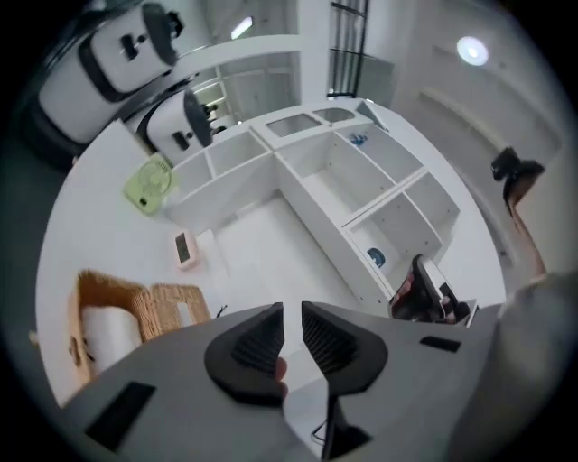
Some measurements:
[request] Where along the depth axis is the surface at (317,252), counting from the camera?
(A) 109.1 cm (B) 60.7 cm
[reply] B
[request] which is nearer, the surface at (336,126) or the surface at (362,210)
(A) the surface at (362,210) (B) the surface at (336,126)
[reply] A
[request] what depth is the surface at (386,170) at
(A) 67.8 cm (B) 106.0 cm
[reply] A
[request] In this picture, how far from the camera is the surface at (414,212)?
(A) 39.5 cm (B) 20.8 cm
[reply] A
